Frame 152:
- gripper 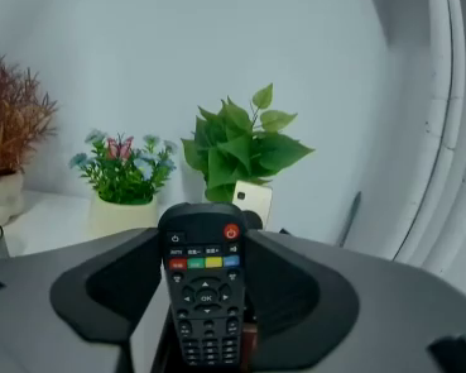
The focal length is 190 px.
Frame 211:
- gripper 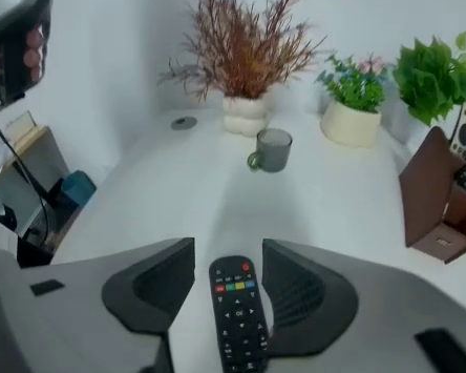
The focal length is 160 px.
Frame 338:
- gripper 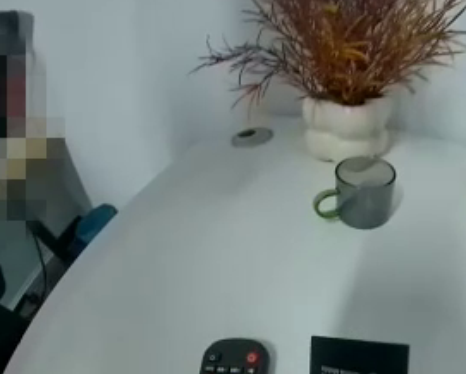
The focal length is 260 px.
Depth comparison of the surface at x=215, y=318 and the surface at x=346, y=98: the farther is the surface at x=346, y=98.
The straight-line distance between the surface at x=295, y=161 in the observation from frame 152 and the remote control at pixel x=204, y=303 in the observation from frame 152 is 22 cm.
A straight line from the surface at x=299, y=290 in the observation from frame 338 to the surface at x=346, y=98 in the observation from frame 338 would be 21 cm long.
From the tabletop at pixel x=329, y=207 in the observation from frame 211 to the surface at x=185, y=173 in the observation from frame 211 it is 23 cm.
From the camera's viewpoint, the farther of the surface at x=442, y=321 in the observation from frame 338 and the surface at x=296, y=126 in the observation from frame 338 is the surface at x=296, y=126 in the observation from frame 338.
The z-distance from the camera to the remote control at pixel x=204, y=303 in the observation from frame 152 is 10 cm.
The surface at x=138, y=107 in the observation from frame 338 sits 77 cm from the camera.
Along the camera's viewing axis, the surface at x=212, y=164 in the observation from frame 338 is 42 cm out.
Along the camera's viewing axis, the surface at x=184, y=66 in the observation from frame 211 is 35 cm out.
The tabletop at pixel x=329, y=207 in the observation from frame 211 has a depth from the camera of 21 cm.
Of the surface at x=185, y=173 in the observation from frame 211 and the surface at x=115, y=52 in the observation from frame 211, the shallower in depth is the surface at x=185, y=173 in the observation from frame 211.
